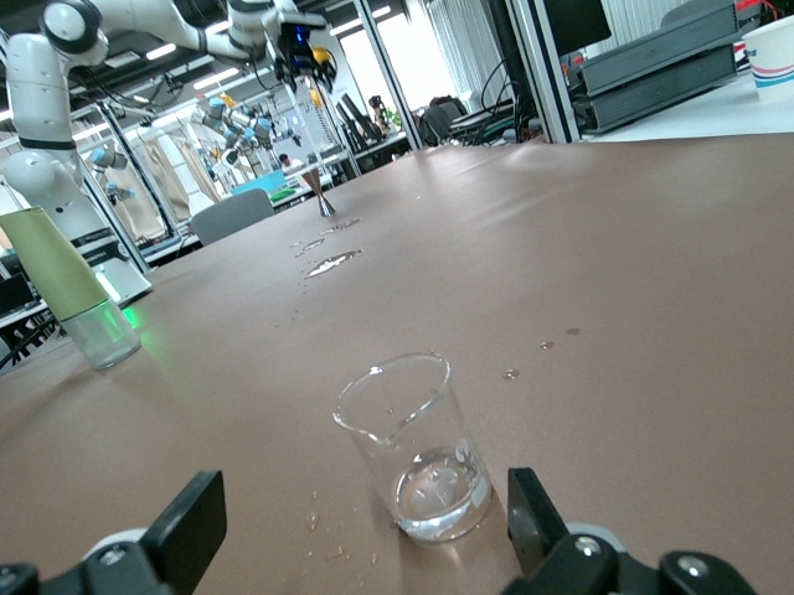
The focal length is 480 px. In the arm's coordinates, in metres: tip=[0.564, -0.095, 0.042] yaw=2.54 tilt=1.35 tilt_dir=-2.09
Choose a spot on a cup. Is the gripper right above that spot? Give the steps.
Cup: at (453, 482)
Going straight down, the gripper lands at: (419, 573)
Gap right in the image ≈ 0.023 m
Gap up in the image ≈ 0.016 m
Image right, in the arm's axes = (cos(yaw), sin(yaw)) = (cos(2.54), sin(2.54)) = (-0.824, 0.566)
Image up, in the arm's axes = (-sin(yaw), cos(yaw)) = (-0.566, -0.824)
Move = gap right × image right + gap up × image up = 0.023 × (-0.824, 0.566) + 0.016 × (-0.566, -0.824) = (-0.028, 0.000) m
Target = tip + move = (0.564, -0.095) + (-0.028, 0.000) = (0.536, -0.095) m
Distance to move = √((-0.028)² + 0.000²) = 0.028 m
Lined up (within 0.02 m)? 0.028 ≥ 0.02, so no
